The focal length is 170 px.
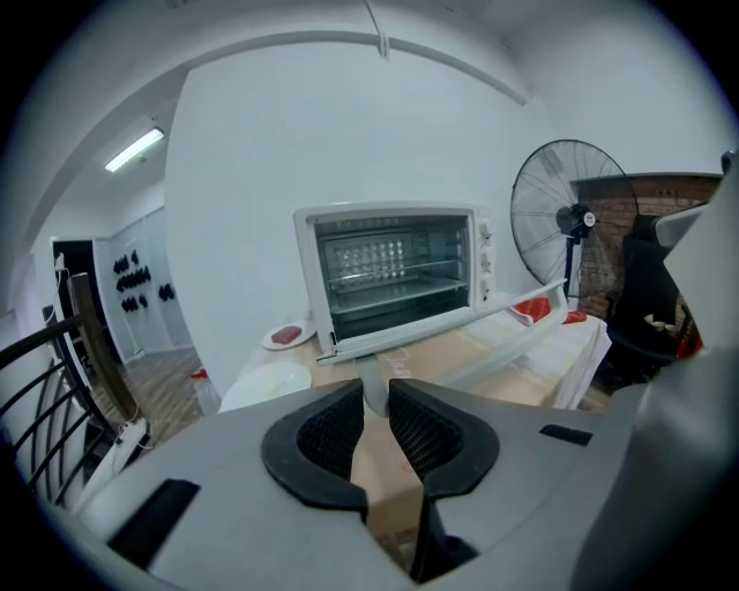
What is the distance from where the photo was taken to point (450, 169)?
665 mm

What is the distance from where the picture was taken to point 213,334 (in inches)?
21.39

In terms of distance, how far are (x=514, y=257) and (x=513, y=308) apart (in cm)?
76.0

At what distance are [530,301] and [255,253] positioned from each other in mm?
886

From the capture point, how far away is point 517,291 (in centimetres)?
95.8

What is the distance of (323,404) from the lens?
7.1 centimetres

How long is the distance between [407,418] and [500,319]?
40.2cm

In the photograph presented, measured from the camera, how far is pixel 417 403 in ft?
0.244

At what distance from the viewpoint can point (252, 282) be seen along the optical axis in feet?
1.826

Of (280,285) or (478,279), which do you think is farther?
(280,285)

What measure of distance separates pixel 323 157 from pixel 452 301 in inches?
25.63

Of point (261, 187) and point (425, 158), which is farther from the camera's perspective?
point (425, 158)

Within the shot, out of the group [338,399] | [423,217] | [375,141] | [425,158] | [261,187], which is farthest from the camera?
[425,158]

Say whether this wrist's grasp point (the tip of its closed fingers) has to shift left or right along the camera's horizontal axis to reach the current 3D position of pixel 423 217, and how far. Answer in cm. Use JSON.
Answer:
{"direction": "right", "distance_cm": 9.1}

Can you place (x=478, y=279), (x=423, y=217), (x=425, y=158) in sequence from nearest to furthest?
(x=423, y=217), (x=478, y=279), (x=425, y=158)

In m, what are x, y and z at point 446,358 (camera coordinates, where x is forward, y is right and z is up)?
(0.276, 0.124, -0.109)

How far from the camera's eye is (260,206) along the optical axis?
51.1 cm

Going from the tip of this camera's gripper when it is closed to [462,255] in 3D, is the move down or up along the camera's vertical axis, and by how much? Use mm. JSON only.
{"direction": "up", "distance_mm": 144}

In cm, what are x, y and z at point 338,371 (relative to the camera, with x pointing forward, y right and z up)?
(28.2, -5.9, -13.2)

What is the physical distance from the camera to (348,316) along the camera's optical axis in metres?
0.333

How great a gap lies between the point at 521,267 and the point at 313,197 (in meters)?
1.235

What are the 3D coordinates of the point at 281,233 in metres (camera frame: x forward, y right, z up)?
(0.553, -0.324, 0.214)

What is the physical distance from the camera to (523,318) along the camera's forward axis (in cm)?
32.7

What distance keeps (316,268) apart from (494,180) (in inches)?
41.76

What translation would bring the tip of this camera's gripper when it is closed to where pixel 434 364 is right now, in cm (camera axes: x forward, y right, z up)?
(15.8, 9.3, -6.2)

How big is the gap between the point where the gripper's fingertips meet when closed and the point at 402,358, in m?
0.201

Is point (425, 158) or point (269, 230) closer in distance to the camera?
point (269, 230)
